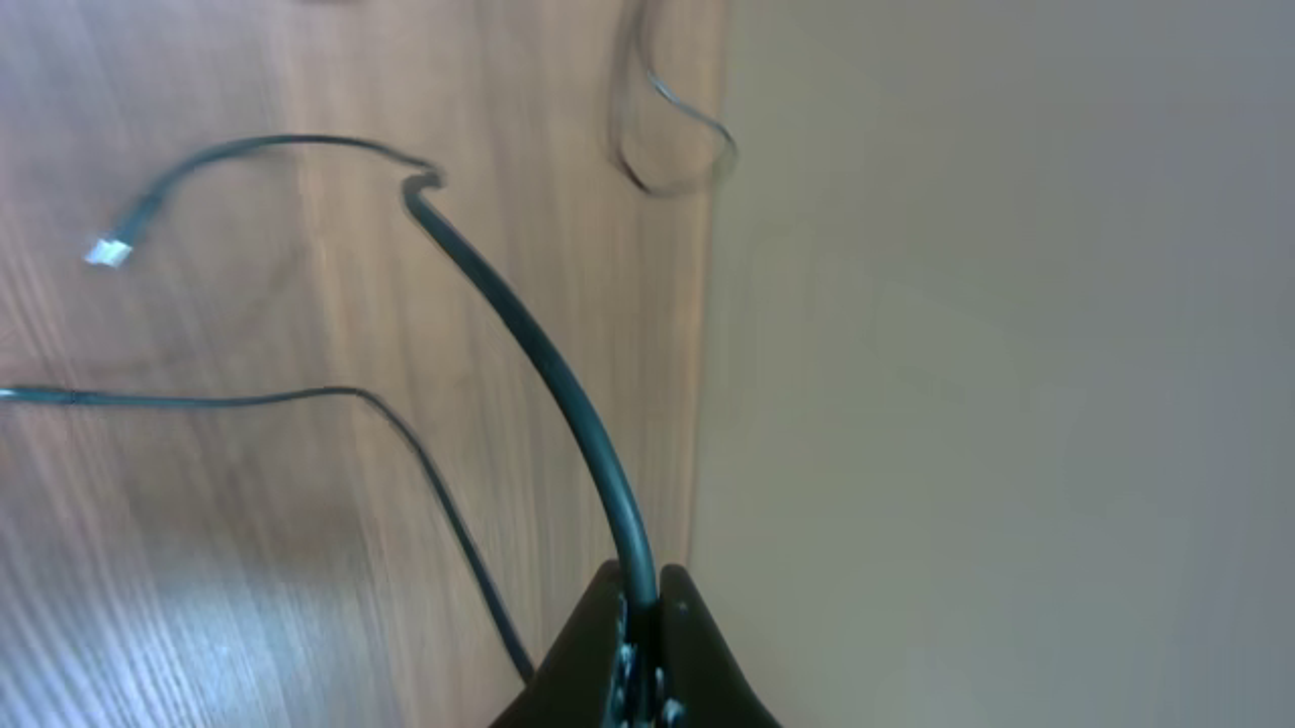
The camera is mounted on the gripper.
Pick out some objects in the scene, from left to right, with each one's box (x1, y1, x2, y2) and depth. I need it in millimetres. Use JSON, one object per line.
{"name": "thin black wire", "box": [103, 133, 439, 247], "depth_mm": 325}
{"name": "thin black wire", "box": [609, 0, 739, 198], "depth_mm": 521}

